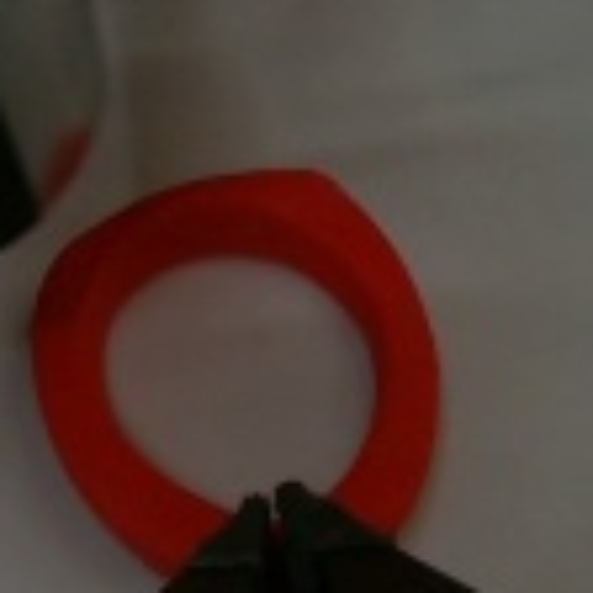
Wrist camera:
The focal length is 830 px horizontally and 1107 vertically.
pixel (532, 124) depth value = 0.208 meters
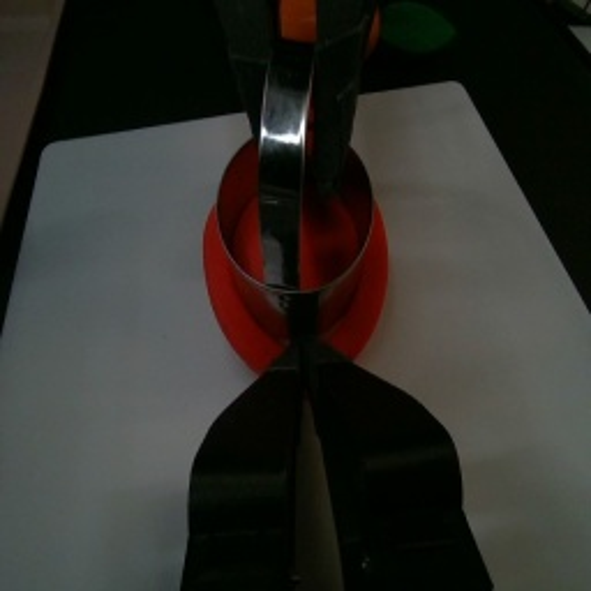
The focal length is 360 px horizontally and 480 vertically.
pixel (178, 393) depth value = 0.153 meters
